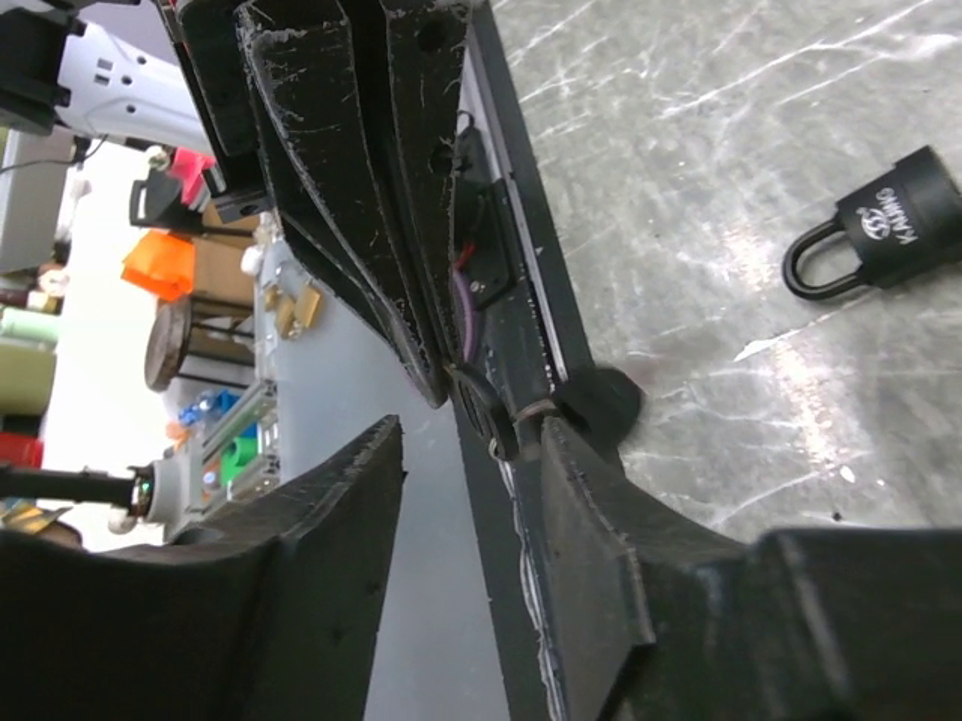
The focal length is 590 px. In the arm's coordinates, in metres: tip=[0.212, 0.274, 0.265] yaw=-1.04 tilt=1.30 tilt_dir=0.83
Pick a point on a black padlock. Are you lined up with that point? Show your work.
Black padlock: at (899, 221)
Where the gripper would land if lowered straight down: (498, 434)
Error right in the picture: about 0.059 m
Error up in the picture: about 0.122 m
Picture right, in the arm's axes = (cos(yaw), sin(yaw)) = (cos(-1.04), sin(-1.04)) = (0.506, -0.862)
Picture up, in the arm's axes = (-sin(yaw), cos(yaw)) = (0.862, 0.506)
Move = error right * picture right + error up * picture up = 0.059 * (0.506, -0.862) + 0.122 * (0.862, 0.506) = (0.135, 0.011) m
New position = tip + move = (0.212, 0.274) + (0.135, 0.011) = (0.347, 0.285) m
Length of the move = sqrt(0.135^2 + 0.011^2) = 0.135 m
Lined up (within 0.02 m)? 0.135 >= 0.02, so no
